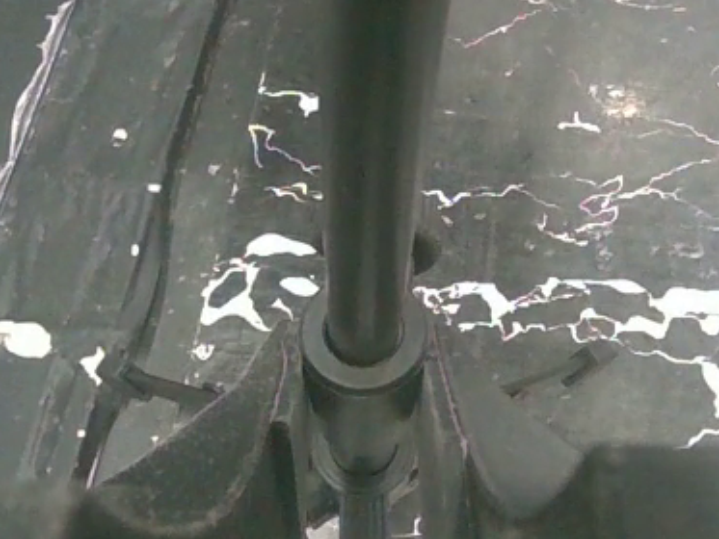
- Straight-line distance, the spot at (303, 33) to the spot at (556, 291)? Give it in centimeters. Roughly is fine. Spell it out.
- fifteen centimetres
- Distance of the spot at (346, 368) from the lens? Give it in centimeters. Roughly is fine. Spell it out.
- twelve centimetres
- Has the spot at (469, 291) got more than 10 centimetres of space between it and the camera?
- yes
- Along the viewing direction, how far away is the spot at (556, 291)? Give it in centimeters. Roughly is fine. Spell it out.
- thirty-one centimetres
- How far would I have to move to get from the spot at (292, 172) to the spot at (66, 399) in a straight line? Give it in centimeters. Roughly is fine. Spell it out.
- twelve centimetres
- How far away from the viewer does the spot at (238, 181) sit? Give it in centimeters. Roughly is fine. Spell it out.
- thirty-four centimetres
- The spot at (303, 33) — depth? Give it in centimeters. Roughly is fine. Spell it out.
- thirty-six centimetres
